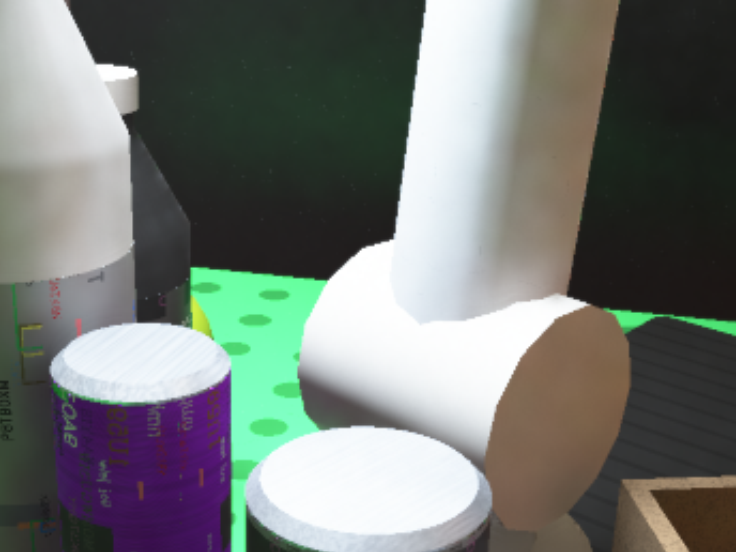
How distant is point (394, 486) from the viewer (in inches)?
12.72

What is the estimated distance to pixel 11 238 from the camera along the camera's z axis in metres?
0.371

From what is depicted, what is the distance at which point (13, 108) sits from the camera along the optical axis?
365 mm

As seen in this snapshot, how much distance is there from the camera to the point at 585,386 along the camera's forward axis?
0.420 meters

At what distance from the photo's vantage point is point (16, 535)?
0.404 m

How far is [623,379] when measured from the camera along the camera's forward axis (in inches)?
17.22

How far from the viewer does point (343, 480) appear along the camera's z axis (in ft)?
1.068

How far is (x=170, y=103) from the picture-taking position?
3.194 feet
